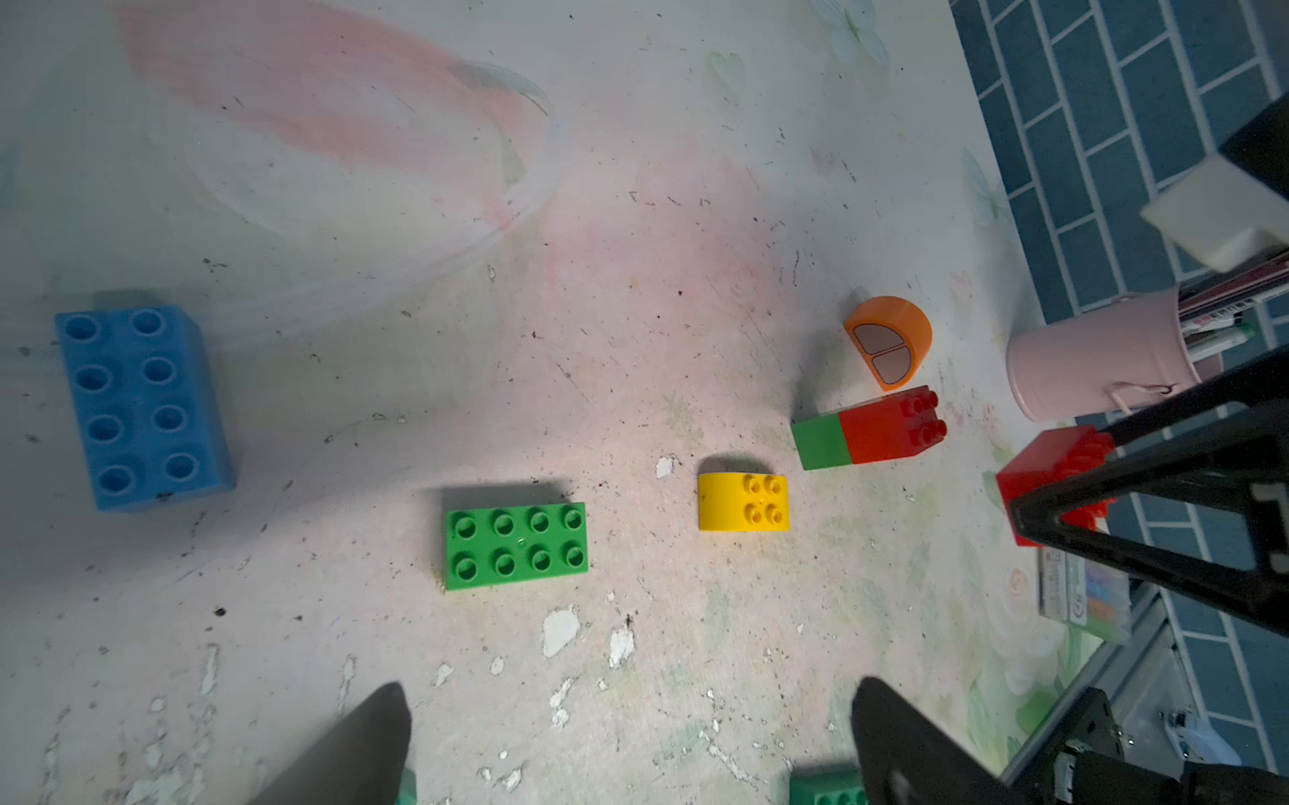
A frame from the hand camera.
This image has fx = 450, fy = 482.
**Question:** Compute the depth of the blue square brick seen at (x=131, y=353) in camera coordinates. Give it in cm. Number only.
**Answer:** 15.6

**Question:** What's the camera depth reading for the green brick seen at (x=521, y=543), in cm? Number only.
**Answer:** 20.2

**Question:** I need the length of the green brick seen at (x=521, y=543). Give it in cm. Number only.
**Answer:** 6.2

